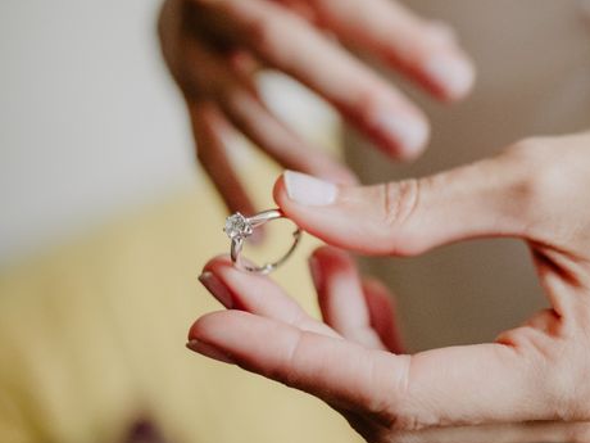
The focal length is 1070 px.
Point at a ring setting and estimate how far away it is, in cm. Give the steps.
Position in the image: (246, 229)
Edges: (223, 227), (293, 253)
Apparent span = √((293 - 223)² + (253 - 227)²) = 75 px
Physical span ≈ 1.9 cm
Distance = focal length · physical span / apparent span = 1070 · 1.9 / 75 = 27.1 cm
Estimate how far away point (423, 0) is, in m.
0.408
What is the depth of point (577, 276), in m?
0.270
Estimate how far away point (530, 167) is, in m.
0.276
